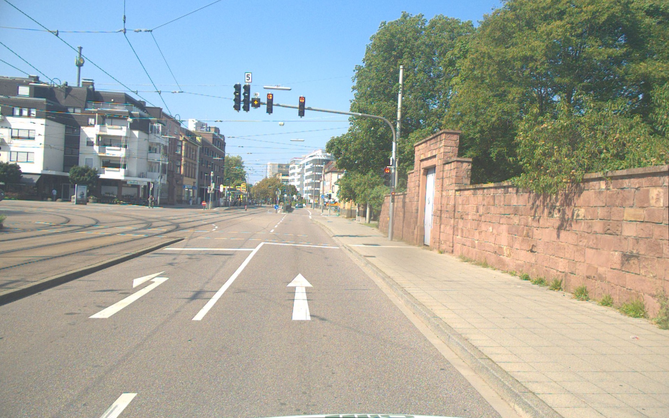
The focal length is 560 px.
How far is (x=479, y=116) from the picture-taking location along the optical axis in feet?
80.6

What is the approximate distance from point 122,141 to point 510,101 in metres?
65.5

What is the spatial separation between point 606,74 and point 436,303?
2090cm

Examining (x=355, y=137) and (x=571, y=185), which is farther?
(x=355, y=137)

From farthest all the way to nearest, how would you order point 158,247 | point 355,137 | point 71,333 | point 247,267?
1. point 355,137
2. point 158,247
3. point 247,267
4. point 71,333

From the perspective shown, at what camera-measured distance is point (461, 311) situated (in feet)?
25.2

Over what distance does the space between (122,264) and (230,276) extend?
3.31 m

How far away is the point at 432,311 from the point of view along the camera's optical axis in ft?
24.9

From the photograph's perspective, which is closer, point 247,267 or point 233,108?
point 247,267

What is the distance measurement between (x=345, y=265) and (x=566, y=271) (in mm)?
5836

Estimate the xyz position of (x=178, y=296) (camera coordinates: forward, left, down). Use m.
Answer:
(9.17, 2.62, 1.41)

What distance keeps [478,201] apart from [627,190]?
6.79 metres

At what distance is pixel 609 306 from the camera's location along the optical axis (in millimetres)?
8200

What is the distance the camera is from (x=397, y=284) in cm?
1021

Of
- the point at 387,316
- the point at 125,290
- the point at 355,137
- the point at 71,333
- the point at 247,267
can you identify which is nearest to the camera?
the point at 71,333

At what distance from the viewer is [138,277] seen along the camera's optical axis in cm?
1118

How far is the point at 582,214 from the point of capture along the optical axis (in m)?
9.51

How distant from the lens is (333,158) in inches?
1590

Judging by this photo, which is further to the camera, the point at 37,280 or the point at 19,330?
the point at 37,280

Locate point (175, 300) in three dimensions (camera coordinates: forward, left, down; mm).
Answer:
(8753, 2559, 1410)

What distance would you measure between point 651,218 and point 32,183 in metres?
75.2

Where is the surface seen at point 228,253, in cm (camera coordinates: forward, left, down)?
(1619, 320, 130)

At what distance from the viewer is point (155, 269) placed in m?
12.2
